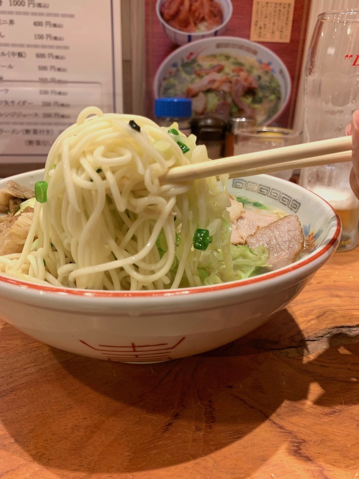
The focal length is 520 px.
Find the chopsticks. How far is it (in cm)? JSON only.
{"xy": [267, 161], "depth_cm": 30.8}
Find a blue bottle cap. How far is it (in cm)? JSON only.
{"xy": [173, 108], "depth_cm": 54.1}
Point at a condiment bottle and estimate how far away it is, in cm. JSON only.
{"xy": [210, 134], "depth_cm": 58.6}
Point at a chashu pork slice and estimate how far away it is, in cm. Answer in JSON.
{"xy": [280, 240], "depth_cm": 36.5}
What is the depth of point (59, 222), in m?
0.316
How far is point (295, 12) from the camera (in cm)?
58.7
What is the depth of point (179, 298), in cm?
27.0
